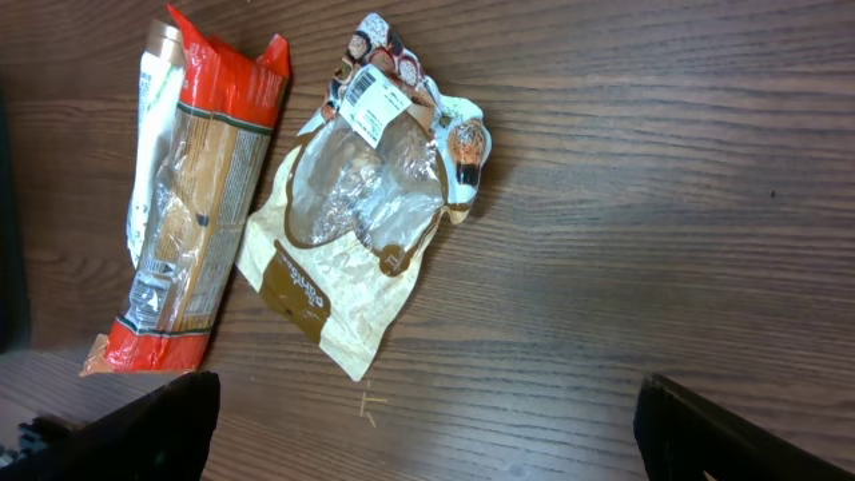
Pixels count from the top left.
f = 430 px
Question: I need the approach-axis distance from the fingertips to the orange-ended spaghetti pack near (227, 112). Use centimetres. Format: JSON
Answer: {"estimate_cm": 24.1}

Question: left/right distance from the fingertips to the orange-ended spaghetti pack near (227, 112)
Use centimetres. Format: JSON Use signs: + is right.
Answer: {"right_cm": -14.0}

